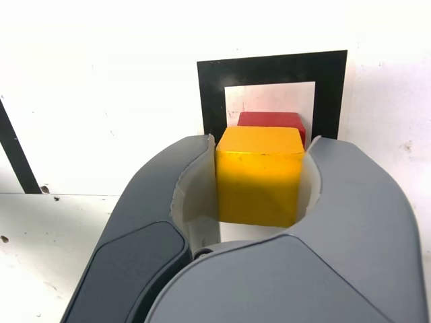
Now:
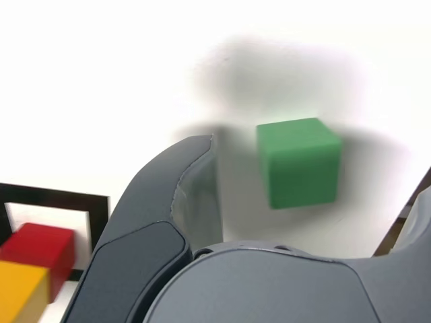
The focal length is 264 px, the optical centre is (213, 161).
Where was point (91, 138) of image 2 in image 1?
out of view
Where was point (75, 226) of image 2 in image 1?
[300, 107]
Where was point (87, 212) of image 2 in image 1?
[313, 83]
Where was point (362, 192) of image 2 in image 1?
out of view
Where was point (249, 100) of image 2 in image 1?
out of view
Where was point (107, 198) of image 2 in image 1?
[345, 52]
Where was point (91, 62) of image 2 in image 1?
out of view
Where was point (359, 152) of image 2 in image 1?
out of view
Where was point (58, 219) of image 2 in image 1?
[279, 100]
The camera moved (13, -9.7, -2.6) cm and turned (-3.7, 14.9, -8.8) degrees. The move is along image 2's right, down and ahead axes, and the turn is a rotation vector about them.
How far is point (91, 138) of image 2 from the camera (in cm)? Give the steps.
Same point in image 1: out of view, so can't triangulate
Depth ≈ 17.7 cm
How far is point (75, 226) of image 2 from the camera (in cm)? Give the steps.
Same point in image 1: (300, 107)
Lens distortion: small
With the camera's turn undone = (300, 107) rotated by (3.7, -14.9, 8.8) degrees = (237, 101)
Shift in x = 237 - 75 = 162 px
Pixels from centre = 237 - 213 = 24 px
Depth = (focal length · move right - pixels from centre · move ahead) / shift = (264 · 13 - 24 · (-2.6)) / 162 = (3432 - (-62.4)) / 162 = 3494.4 / 162 = 21.6 cm
